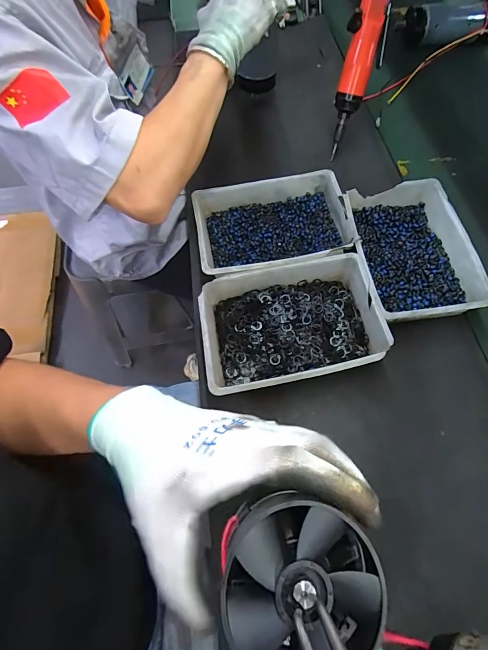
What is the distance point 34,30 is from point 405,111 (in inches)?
23.64

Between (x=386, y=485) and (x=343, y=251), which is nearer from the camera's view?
(x=386, y=485)

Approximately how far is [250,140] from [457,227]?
468 mm

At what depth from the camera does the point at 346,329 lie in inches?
17.36

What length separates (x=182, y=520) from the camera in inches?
9.02

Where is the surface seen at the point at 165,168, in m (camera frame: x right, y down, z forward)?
(-0.085, -0.172, 0.386)

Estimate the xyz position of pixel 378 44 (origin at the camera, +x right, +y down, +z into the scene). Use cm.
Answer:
(19.5, -40.9, 48.0)

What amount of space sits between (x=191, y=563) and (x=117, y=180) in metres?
0.347

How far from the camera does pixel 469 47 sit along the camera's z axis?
68.7cm

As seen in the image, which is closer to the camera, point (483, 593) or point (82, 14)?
point (483, 593)

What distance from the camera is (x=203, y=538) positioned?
22.6 cm

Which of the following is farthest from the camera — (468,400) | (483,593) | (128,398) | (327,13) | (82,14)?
(327,13)

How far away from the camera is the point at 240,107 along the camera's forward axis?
66.4 centimetres

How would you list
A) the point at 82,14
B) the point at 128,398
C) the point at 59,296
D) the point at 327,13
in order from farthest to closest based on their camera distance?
the point at 59,296
the point at 327,13
the point at 82,14
the point at 128,398

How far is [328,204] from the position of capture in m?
0.524

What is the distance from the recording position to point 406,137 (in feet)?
1.986

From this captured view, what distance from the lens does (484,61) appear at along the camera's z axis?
0.663 meters

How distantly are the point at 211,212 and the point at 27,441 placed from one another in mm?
356

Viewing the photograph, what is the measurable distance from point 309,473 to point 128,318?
1.286m

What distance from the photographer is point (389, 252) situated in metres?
0.488

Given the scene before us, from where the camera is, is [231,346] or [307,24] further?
[307,24]

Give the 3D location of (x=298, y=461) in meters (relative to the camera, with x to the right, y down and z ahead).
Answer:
(0.029, 0.070, 0.194)

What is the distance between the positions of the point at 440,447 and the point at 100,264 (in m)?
0.649
